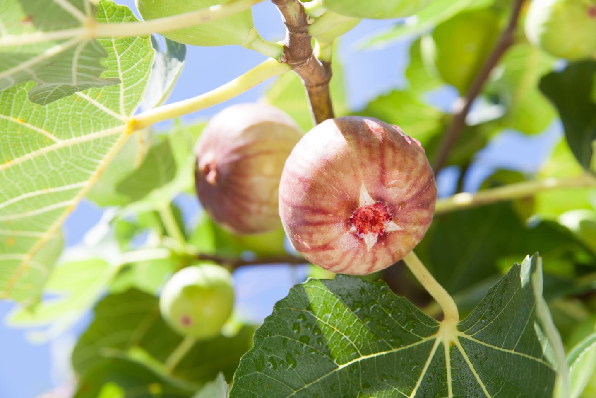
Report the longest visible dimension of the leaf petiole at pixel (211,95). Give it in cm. 5 cm
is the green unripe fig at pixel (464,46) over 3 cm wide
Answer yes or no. Yes
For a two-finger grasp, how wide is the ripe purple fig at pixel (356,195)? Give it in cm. 4 cm
